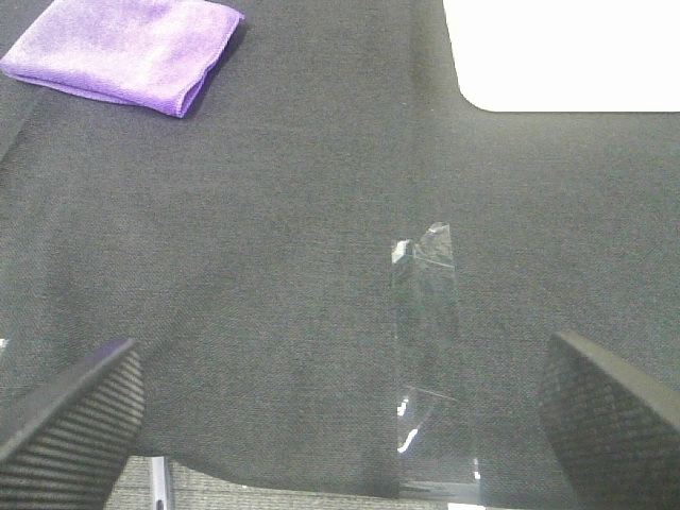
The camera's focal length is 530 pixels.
The distance from the camera to the spot at pixel [205, 368] is 34.7 cm.
The camera's distance to the spot at pixel [4, 293] comes out to 37.8 cm.
Of the spot at pixel [135, 294] and the spot at pixel [259, 63], the lower depth value goes to the spot at pixel [135, 294].
Of the spot at pixel [335, 32] and the spot at pixel [648, 446], the lower depth value goes to the spot at pixel [648, 446].
The camera depth at the spot at pixel [61, 108] is 47.8 cm.
The Euclidean distance from the spot at pixel [648, 446] to the spot at pixel [205, 368] measures 30.0 cm.
The 3D distance between the spot at pixel [4, 293] and the spot at pixel [259, 63] comes to 29.1 cm.
